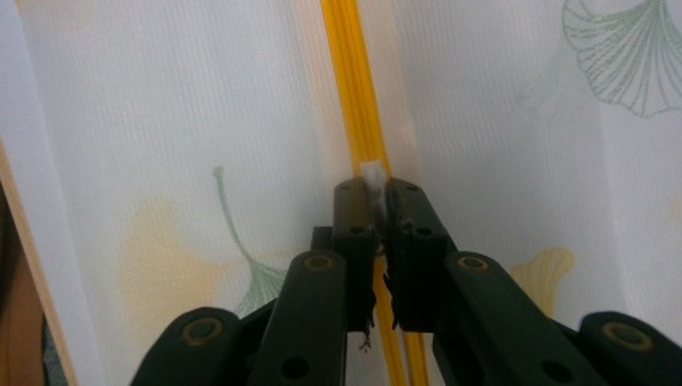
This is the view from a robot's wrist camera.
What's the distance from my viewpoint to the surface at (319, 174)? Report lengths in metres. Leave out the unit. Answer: 0.110
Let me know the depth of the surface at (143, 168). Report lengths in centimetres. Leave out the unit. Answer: 12.1
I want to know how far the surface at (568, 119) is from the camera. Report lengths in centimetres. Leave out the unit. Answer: 12.1
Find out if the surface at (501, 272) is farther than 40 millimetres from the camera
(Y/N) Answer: Y
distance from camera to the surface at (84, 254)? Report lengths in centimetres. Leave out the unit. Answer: 12.6
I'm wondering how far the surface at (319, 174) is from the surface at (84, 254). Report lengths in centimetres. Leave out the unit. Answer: 9.2
